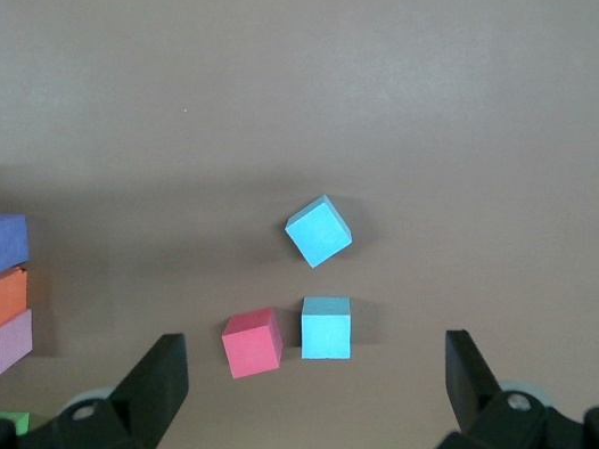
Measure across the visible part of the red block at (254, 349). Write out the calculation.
True span ≈ 7.6 cm
Edges: (245, 313), (260, 372)
Apparent span = √((260 − 245)² + (372 − 313)²) = 61 px
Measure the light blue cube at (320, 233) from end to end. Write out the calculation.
True span ≈ 6.7 cm
Edges: (303, 208), (334, 253)
Apparent span = √((334 − 303)² + (253 − 208)²) = 55 px
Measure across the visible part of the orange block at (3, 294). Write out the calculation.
True span ≈ 6.4 cm
Edges: (3, 271), (3, 323)
Apparent span = 323 − 271 = 52 px
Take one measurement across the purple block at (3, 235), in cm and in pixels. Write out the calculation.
True span ≈ 6.7 cm
Edges: (3, 214), (3, 269)
Apparent span = 269 − 214 = 55 px
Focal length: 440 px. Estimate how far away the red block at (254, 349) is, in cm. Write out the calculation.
Depth = focal length × true span / apparent span = 440 × 7.6 / 61 = 54.8 cm
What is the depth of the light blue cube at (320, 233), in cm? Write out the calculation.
Depth = focal length × true span / apparent span = 440 × 6.7 / 55 = 53.6 cm
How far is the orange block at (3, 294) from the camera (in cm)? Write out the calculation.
Depth = focal length × true span / apparent span = 440 × 6.4 / 52 = 54.2 cm
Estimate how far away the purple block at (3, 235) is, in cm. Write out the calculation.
Depth = focal length × true span / apparent span = 440 × 6.7 / 55 = 53.6 cm
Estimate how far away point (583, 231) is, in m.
0.606
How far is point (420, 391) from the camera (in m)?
0.629
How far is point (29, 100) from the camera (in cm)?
55.7
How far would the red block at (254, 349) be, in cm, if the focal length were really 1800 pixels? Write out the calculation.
Depth = focal length × true span / apparent span = 1800 × 7.6 / 61 = 224.3 cm
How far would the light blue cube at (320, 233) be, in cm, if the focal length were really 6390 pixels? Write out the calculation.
Depth = focal length × true span / apparent span = 6390 × 6.7 / 55 = 778.4 cm
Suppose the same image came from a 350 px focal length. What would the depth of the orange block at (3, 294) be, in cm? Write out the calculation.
Depth = focal length × true span / apparent span = 350 × 6.4 / 52 = 43.1 cm
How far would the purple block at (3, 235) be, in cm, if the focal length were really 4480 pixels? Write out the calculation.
Depth = focal length × true span / apparent span = 4480 × 6.7 / 55 = 545.7 cm
